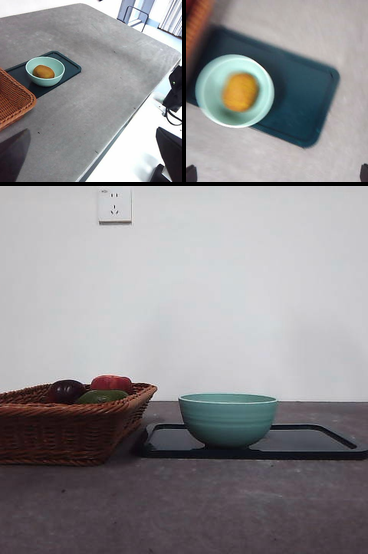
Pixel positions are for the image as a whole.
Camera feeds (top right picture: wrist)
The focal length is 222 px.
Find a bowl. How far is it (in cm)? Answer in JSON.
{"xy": [210, 94], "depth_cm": 38.2}
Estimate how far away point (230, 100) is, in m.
0.375
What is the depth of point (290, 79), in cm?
42.5
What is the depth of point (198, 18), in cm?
38.2
